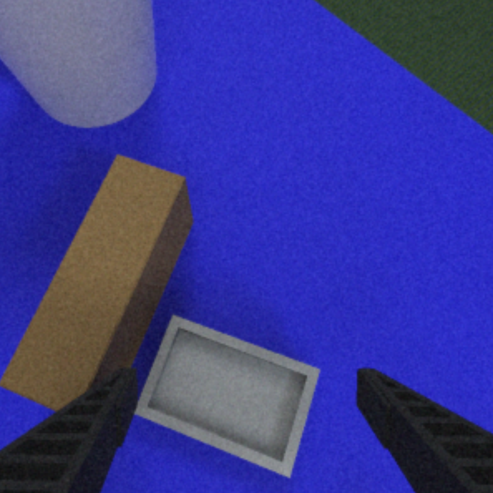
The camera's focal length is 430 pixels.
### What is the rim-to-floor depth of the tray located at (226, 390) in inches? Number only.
0.3

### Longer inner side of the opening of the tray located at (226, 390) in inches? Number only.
2.4

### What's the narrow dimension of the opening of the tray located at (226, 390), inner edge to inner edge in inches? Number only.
1.5

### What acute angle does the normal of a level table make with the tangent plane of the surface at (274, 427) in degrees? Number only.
90

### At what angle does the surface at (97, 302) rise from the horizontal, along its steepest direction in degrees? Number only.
0

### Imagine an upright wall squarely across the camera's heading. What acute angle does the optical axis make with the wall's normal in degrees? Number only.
71

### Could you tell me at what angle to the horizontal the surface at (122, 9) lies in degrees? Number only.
86

